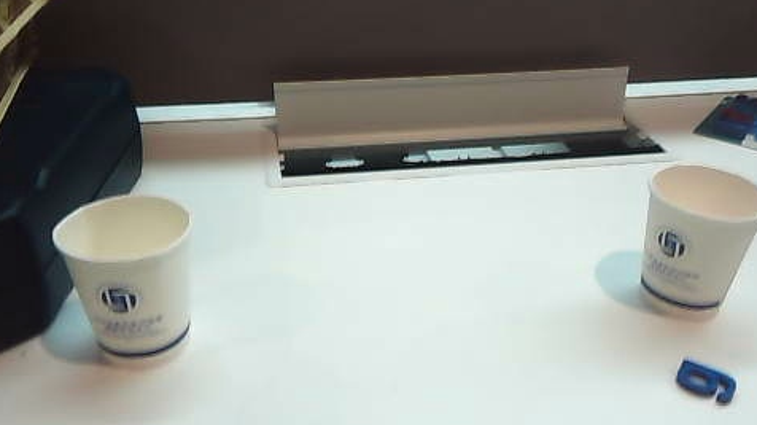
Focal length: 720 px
Operator: Range to the cup at x=713, y=237?
Robot: 17.2 in
Operator: what length is the cup at x=713, y=237
Robot: 3.9 in
